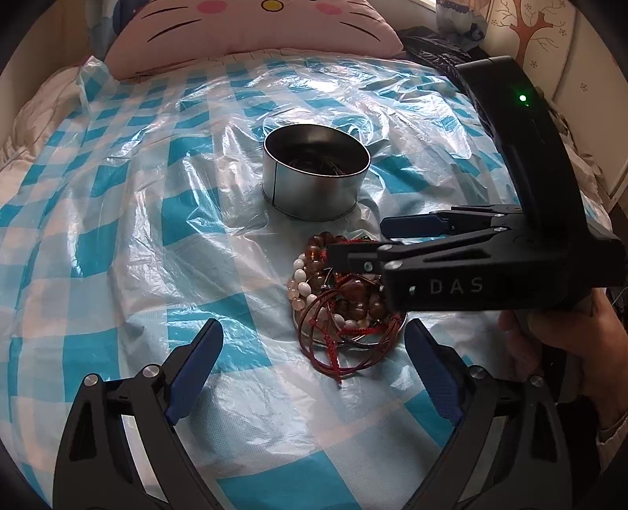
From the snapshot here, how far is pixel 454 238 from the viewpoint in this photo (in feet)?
0.30

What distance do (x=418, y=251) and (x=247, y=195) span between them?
166 millimetres

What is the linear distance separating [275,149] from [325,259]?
0.13 metres

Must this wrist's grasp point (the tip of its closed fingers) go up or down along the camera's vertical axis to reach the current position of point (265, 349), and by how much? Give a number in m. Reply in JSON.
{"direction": "down", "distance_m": 0.021}

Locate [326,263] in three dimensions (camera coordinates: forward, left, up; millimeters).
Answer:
(166, -10, -5)

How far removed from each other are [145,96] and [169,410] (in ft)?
2.25

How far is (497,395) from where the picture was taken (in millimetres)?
50

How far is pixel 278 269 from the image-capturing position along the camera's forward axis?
0.17 meters

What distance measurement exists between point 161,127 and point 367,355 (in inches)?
15.91

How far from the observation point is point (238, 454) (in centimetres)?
7.6

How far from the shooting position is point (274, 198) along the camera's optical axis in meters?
0.21

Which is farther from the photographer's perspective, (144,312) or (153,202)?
(153,202)

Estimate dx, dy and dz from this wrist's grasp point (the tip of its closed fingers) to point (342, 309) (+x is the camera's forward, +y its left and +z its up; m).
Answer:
(0.022, -0.020, 0.000)

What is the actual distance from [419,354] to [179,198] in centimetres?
21.6

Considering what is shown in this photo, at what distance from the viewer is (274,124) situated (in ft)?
0.95

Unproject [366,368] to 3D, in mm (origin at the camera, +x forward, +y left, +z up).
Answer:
(132, -33, -67)

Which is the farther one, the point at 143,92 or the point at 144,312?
the point at 143,92

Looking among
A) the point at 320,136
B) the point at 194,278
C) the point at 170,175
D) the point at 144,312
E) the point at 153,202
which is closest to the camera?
the point at 144,312

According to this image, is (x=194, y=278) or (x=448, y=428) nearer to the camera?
(x=448, y=428)

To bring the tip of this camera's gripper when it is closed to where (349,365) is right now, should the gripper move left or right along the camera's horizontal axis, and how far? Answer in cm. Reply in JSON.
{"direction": "right", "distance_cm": 2.3}

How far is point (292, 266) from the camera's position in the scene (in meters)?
0.18

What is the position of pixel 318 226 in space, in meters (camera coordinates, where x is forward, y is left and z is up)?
(0.210, -0.006, 0.026)

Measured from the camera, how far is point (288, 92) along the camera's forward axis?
0.40 m

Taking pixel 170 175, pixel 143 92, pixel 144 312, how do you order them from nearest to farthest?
pixel 144 312 → pixel 170 175 → pixel 143 92

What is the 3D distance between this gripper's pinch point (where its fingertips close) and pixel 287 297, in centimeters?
3.4

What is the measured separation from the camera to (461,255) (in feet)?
0.27

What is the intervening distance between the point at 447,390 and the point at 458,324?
0.09 m
